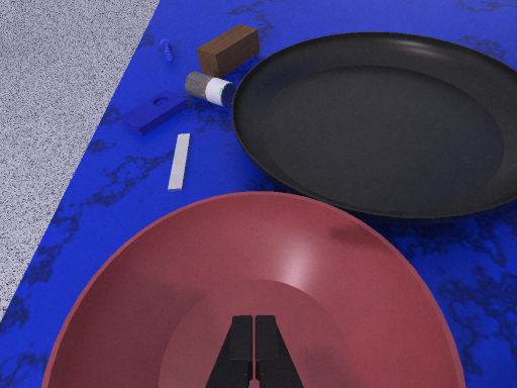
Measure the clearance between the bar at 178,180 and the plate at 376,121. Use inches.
About 2.0 inches

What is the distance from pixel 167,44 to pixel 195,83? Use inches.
About 5.3 inches

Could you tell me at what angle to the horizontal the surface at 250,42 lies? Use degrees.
About 90°

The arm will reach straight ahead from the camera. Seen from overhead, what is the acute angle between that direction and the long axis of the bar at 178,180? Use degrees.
About 3°

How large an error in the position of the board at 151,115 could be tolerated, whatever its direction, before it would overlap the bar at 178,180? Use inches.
About 1.2 inches

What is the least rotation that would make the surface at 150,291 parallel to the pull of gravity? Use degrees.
About 39°

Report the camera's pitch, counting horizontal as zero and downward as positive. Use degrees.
About 49°

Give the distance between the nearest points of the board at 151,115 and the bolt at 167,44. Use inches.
About 3.1 inches

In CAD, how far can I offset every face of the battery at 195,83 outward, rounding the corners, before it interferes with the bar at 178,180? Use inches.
About 1.9 inches

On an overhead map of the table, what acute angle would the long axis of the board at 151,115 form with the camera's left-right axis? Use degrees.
About 49°

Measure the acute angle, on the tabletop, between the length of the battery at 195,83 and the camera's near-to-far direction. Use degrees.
About 51°

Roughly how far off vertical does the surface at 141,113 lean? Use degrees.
About 90°

